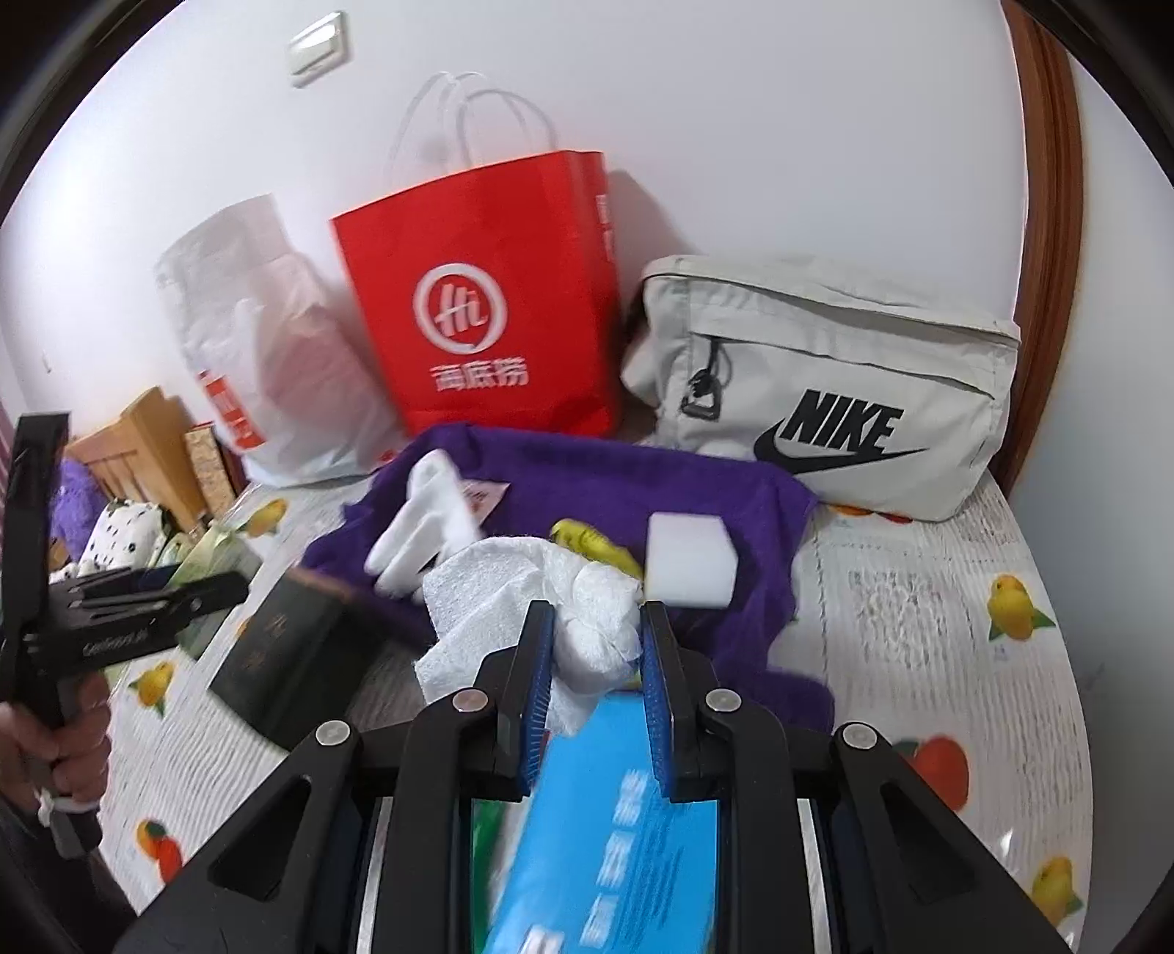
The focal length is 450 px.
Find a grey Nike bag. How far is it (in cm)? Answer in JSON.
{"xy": [850, 379], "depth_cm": 28.4}
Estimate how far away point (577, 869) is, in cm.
13.5
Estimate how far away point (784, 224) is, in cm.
35.4
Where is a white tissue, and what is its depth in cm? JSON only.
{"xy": [478, 594], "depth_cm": 13.2}
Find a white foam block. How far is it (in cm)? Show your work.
Location: (690, 564)
Endpoints: (646, 558), (736, 564)
Size in pixels = √((736 - 646)² + (564 - 558)²) = 90 px
Physical size ≈ 5.1 cm
Depth = focal length × physical size / size in pixels = 450 × 5.1 / 90 = 25.5 cm
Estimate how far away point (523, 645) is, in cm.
9.5
